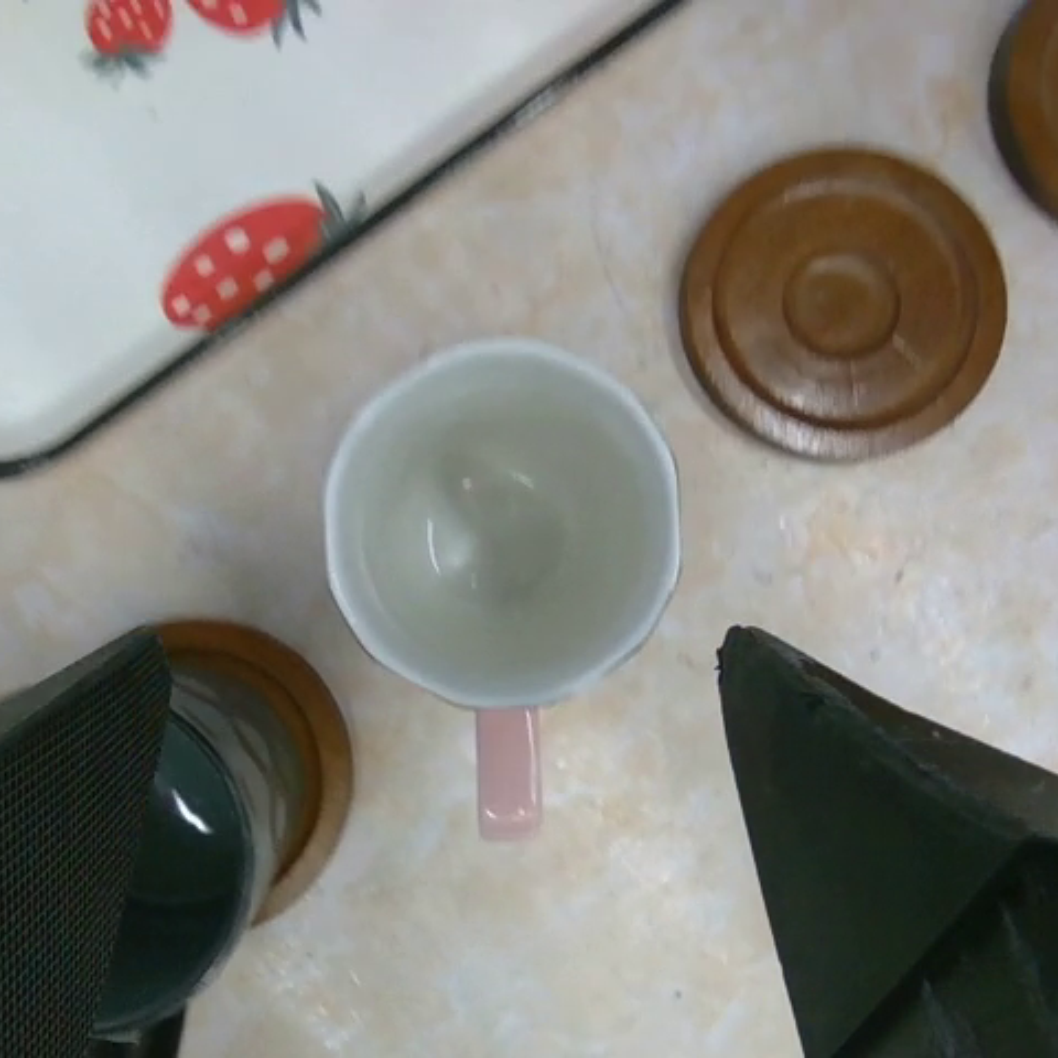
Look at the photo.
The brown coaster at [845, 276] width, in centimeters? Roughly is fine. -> 11cm
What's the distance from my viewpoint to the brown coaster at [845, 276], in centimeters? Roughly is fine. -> 33cm
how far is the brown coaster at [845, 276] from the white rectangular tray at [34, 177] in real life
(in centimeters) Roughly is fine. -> 29cm
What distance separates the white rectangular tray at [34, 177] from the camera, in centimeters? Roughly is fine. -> 35cm
